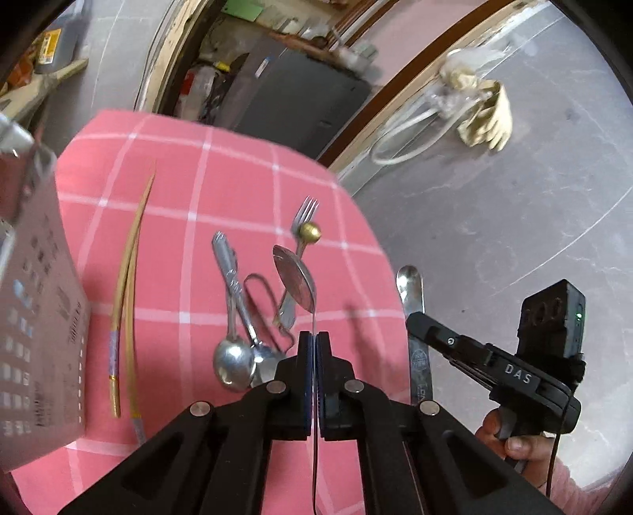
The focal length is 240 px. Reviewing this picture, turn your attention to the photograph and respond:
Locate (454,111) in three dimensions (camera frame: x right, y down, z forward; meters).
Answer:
(0.414, -0.479, 0.502)

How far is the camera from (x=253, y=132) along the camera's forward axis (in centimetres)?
95.6

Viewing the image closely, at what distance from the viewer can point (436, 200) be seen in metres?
0.678

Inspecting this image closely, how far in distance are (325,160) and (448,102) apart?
544 mm

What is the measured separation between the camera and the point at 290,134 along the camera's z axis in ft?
3.385

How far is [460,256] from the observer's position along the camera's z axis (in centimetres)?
61.7

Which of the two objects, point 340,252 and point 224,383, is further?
point 340,252

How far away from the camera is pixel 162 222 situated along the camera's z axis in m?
0.202

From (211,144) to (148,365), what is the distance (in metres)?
0.263

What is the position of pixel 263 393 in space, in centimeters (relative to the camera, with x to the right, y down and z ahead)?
(-1.6, 3.8, 7.2)

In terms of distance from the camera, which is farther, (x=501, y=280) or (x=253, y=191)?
(x=501, y=280)

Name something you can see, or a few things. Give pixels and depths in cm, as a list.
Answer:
- spoon (296, 279): 15.1 cm
- pink cloth (222, 190): 25.4 cm

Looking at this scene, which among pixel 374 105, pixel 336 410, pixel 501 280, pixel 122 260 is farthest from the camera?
pixel 374 105

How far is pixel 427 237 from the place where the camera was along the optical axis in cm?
70.6

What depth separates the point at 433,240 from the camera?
0.692 meters

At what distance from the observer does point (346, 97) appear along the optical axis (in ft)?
2.995

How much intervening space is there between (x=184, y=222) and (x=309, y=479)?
26.7 centimetres

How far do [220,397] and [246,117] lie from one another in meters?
1.073
